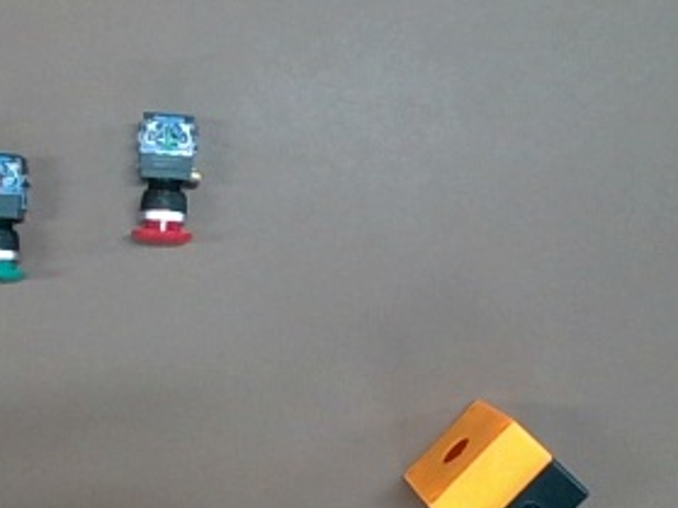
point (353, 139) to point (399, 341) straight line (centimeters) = 13.3
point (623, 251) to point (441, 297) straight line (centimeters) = 12.1
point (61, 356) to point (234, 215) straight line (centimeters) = 14.6
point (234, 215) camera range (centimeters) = 60.9
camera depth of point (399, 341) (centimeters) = 62.6
